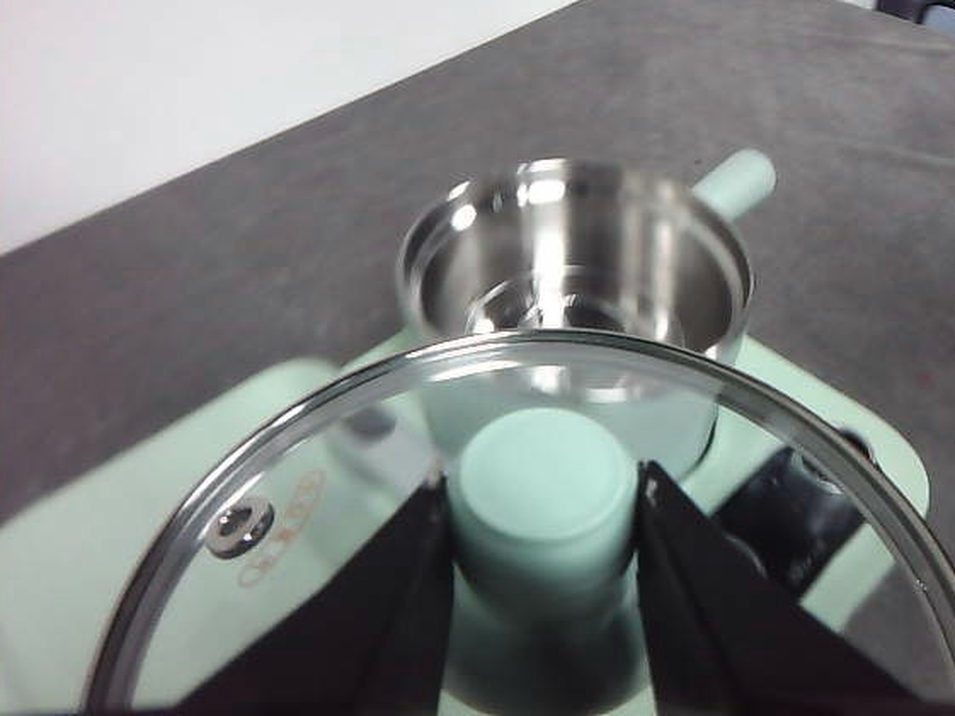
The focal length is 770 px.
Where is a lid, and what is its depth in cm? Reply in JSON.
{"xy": [472, 528], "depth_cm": 11.0}
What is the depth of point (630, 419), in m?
0.203
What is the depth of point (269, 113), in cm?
67.3
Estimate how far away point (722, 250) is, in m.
0.364
